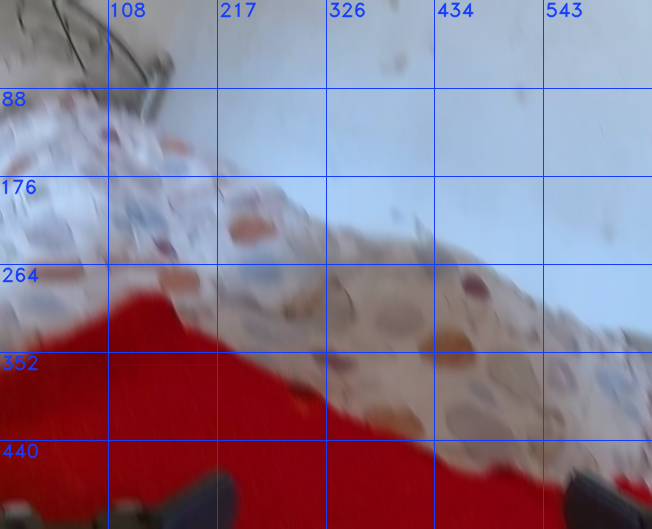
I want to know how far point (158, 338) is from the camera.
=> 1.1 ft
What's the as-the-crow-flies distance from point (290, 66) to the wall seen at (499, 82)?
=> 2.2 ft
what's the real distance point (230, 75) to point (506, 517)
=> 5.8 ft
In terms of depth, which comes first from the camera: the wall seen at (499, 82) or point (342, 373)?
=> point (342, 373)
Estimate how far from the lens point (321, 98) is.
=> 5.2 ft
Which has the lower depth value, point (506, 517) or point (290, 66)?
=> point (506, 517)
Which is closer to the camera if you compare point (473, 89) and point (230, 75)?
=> point (473, 89)
